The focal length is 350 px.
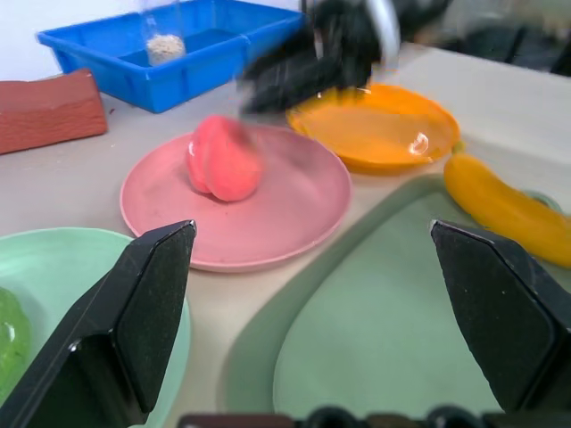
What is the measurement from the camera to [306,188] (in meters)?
0.33

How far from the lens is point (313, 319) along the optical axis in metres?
0.22

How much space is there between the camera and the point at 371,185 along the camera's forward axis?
0.34 metres

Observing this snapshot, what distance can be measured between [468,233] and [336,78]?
182 mm

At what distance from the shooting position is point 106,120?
407 mm

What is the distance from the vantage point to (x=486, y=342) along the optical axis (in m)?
0.08

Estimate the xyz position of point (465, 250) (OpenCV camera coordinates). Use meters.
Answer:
(0.044, 0.009, 0.085)

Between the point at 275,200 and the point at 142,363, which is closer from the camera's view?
the point at 142,363

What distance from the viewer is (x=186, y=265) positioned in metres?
0.10

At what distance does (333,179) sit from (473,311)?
0.25m

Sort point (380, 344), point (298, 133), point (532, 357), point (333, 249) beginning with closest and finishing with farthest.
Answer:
point (532, 357)
point (380, 344)
point (333, 249)
point (298, 133)

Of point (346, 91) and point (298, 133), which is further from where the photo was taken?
point (298, 133)

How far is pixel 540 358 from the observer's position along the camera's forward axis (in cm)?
6.2

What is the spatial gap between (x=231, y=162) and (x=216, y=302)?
11.5 cm

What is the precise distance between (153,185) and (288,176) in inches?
4.93

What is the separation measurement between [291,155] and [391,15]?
16.0 centimetres

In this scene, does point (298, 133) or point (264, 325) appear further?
point (298, 133)

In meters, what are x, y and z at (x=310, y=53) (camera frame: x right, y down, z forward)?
(0.018, -0.114, 0.247)

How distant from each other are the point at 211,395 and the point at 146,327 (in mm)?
139

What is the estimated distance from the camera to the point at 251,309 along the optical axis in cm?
22.8

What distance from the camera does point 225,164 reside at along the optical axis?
0.29 metres

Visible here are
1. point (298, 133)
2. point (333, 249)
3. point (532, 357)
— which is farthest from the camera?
point (298, 133)

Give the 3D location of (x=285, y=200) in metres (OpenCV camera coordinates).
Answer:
(0.000, -0.013, 0.315)
